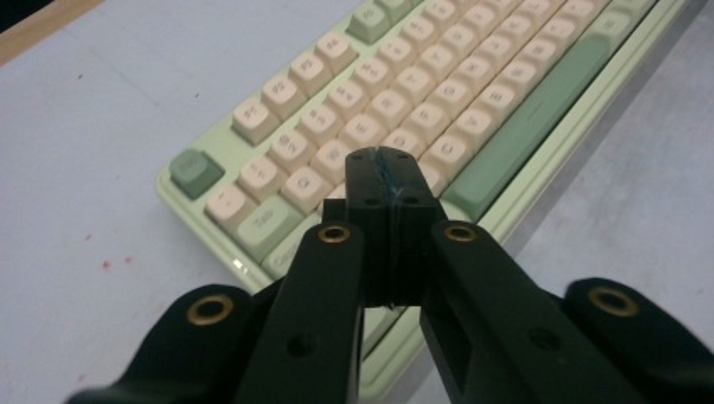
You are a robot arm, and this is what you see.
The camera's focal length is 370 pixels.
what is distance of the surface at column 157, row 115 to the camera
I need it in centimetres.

The surface at column 157, row 115 sits about 23.9 centimetres away.

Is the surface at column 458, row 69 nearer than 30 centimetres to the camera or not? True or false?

True.

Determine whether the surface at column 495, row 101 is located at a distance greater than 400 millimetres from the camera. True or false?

False.

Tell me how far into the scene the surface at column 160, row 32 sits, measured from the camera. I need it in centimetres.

It's 28.3 centimetres away.

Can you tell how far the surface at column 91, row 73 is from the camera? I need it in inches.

The depth is 10.7 inches.

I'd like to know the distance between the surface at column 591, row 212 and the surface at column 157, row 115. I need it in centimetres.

Roughly 25.8 centimetres.

